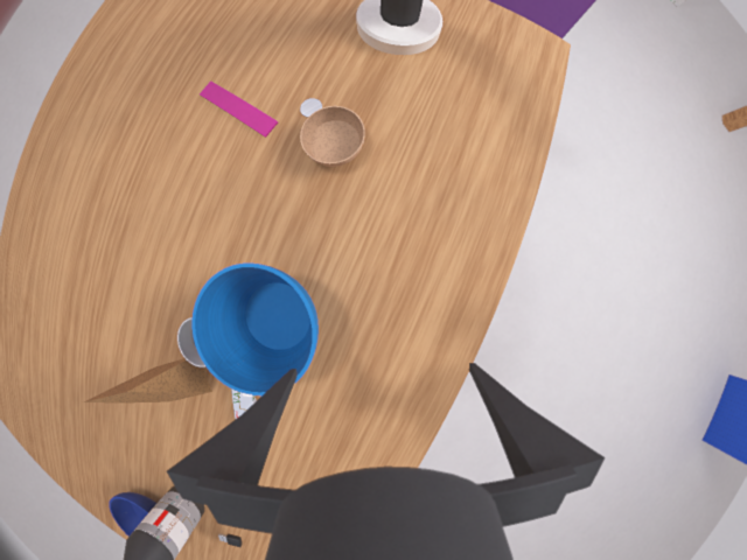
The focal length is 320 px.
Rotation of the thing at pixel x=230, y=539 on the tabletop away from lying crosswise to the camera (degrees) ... 4
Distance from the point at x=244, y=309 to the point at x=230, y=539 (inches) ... 12.2
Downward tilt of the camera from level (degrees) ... 87
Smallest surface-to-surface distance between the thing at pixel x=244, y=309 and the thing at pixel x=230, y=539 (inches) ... 10.4
